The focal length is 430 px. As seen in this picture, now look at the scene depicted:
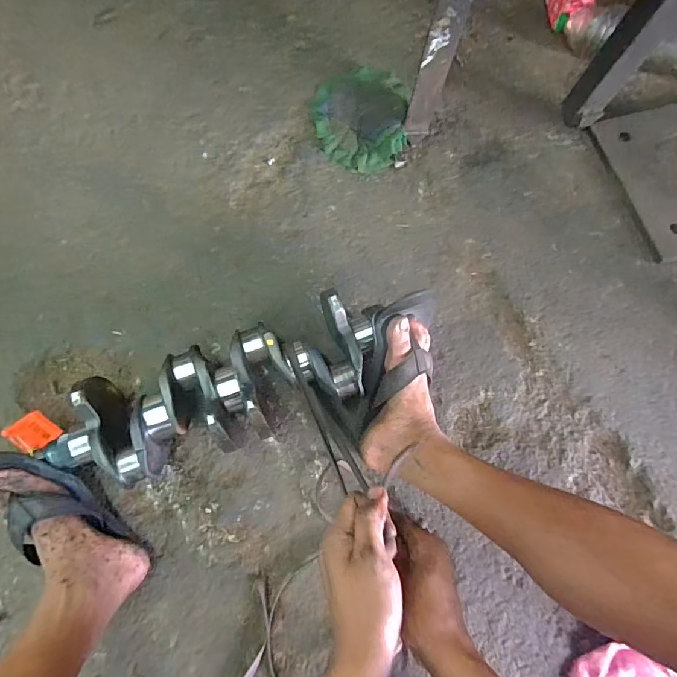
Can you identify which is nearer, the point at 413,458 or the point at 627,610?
the point at 627,610

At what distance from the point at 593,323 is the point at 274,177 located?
0.625 meters

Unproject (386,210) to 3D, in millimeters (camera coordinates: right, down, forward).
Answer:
(87, -232, 781)

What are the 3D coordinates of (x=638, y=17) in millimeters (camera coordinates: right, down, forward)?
(453, -484, 653)

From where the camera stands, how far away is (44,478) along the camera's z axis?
0.554 m

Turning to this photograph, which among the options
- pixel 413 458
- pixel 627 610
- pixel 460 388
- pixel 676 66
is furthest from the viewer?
pixel 676 66

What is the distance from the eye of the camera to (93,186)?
2.559 ft

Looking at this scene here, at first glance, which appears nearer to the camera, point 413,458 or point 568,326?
point 413,458

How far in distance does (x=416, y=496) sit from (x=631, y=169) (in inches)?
28.68

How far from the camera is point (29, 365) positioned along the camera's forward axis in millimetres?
687

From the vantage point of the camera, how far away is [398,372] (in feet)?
1.898

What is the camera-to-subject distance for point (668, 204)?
821 millimetres

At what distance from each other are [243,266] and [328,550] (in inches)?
20.80

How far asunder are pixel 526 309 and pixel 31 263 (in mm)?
841

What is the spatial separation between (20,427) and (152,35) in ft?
2.590

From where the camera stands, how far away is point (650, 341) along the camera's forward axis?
75.3 centimetres

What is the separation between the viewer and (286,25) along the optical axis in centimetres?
91.1

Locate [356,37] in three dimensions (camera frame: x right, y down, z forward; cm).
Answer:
(3.7, -62.1, 89.1)

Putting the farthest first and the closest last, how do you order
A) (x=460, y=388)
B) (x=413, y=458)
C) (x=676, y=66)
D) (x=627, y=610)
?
1. (x=676, y=66)
2. (x=460, y=388)
3. (x=413, y=458)
4. (x=627, y=610)

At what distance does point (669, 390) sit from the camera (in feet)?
2.398

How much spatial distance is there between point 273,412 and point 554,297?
0.523 metres

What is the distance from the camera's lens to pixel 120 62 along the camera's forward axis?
85.8 centimetres

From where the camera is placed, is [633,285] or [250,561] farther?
[633,285]
